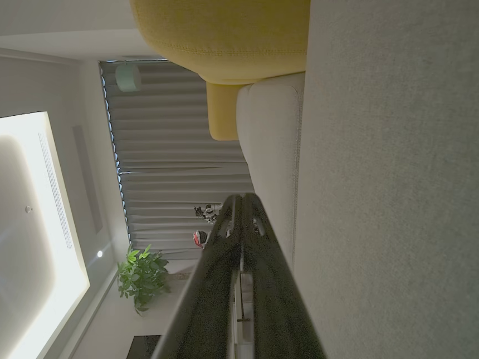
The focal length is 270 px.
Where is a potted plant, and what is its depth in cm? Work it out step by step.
Location: (142, 279)
Edge pixels: (121, 297), (161, 256)
Apparent size = sqrt((161 - 121)**2 + (297 - 256)**2) = 57 px
Physical size ~ 75.8 cm
Distance from the camera = focal length * physical size / apparent size = 270 * 75.8 / 57 = 359.1 cm
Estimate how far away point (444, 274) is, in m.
0.148
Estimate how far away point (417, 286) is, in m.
0.168
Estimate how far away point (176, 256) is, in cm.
447.0
